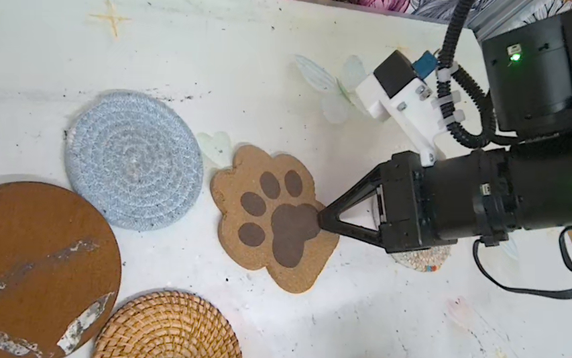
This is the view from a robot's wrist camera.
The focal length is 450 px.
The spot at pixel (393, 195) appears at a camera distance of 33.0cm.
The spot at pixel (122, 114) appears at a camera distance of 35.3cm.
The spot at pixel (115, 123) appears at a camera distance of 34.6cm.
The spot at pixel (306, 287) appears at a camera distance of 37.9cm.
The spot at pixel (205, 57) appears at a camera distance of 43.0cm.
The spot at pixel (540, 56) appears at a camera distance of 28.1cm.
